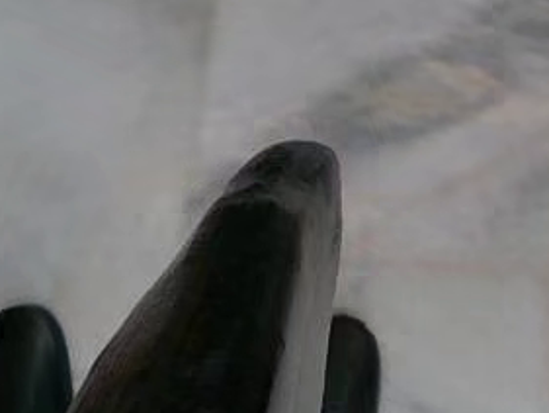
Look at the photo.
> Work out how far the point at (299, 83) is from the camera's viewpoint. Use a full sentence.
The distance from the camera to the point at (299, 83) is 0.712 metres.
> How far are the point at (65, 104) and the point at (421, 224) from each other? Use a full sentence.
The distance from the point at (65, 104) to the point at (421, 224) is 0.340 metres.
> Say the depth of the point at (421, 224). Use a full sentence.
The camera is separated from the point at (421, 224) by 0.683 metres.
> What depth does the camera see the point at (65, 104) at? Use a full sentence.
The point at (65, 104) appears at a camera distance of 0.752 metres.
